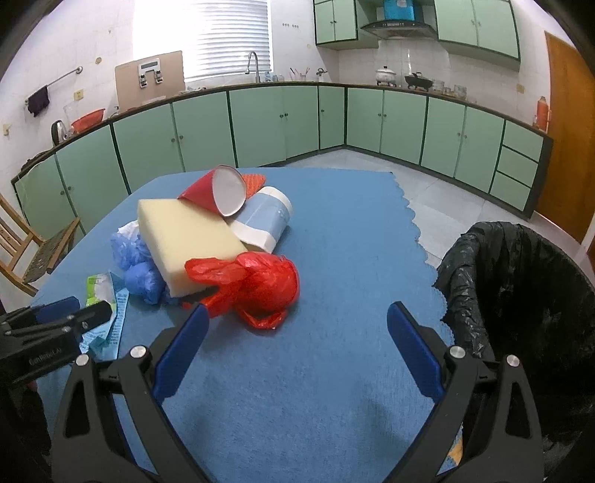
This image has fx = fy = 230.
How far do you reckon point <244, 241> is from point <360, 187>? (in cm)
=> Roughly 22.7 cm in a straight line.
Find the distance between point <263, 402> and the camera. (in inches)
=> I'd say 4.7 in.
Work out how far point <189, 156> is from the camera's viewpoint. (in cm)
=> It's about 140.1 cm away.
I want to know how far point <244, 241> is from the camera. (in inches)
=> Around 8.3 in.
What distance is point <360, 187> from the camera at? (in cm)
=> It's about 35.4 cm away.
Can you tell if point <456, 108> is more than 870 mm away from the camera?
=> yes
